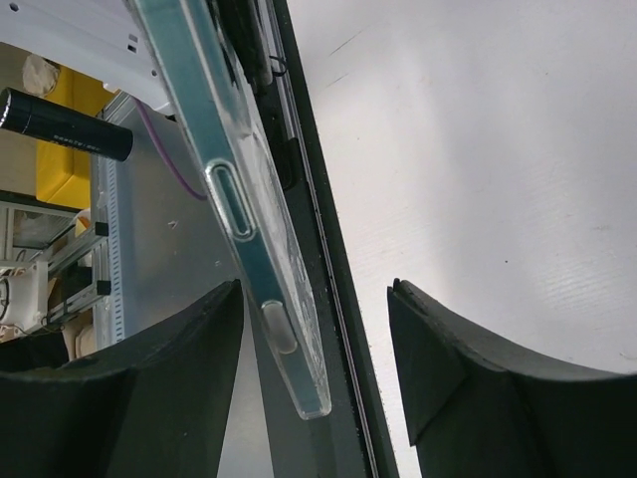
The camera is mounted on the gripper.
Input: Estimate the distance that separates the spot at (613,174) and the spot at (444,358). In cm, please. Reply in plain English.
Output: Roughly 29.7 cm.
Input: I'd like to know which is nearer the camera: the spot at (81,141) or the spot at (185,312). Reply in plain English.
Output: Looks like the spot at (185,312).
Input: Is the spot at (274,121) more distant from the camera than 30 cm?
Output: yep
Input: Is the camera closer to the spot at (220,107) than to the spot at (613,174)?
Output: yep
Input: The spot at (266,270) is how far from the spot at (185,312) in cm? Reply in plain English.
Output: My estimate is 2.6 cm.
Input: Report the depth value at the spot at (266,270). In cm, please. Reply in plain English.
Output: 10.2 cm.
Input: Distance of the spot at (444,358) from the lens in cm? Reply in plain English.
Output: Looks like 8.6 cm.
